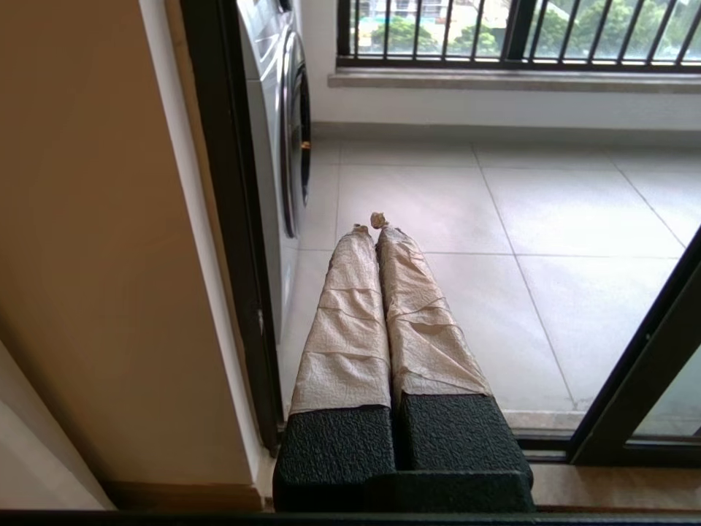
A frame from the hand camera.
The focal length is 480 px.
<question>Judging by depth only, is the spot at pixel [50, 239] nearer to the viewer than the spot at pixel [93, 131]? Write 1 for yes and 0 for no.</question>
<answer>0</answer>
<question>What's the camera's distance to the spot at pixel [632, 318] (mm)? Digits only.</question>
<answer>1384</answer>
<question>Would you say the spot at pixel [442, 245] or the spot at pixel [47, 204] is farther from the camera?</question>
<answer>spot at pixel [442, 245]</answer>
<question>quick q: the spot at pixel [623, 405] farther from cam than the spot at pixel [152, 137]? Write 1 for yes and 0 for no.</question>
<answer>1</answer>
